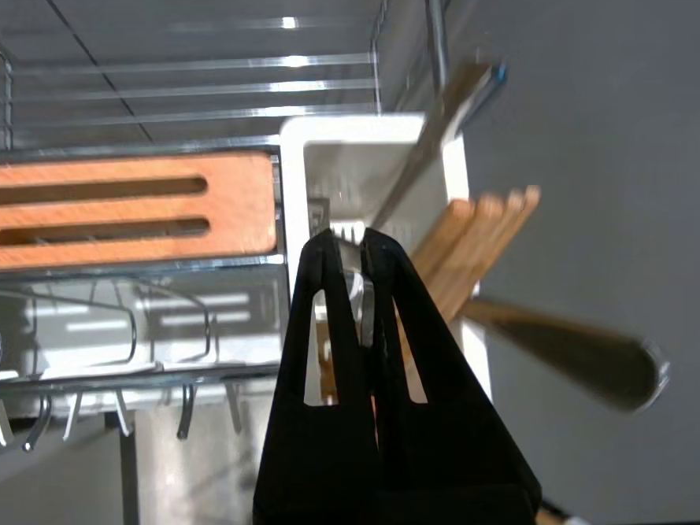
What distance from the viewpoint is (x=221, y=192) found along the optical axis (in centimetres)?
20.3

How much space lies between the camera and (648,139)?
233 mm

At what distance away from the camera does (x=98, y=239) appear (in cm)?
20.0

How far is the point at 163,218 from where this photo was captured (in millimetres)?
200

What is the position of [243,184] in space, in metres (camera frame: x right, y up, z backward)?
(-0.044, 0.031, -0.205)

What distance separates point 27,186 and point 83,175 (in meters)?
0.022

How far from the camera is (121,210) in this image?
198 mm

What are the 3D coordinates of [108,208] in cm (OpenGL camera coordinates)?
(-9.7, 2.1, -19.8)

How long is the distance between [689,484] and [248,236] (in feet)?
0.677

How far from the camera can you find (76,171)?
0.648 feet

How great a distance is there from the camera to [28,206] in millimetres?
194

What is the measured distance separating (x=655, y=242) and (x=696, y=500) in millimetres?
106

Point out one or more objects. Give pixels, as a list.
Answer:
- white utensil holder (355, 160)
- silver metal fork (422, 152)

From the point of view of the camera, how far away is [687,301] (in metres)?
0.216
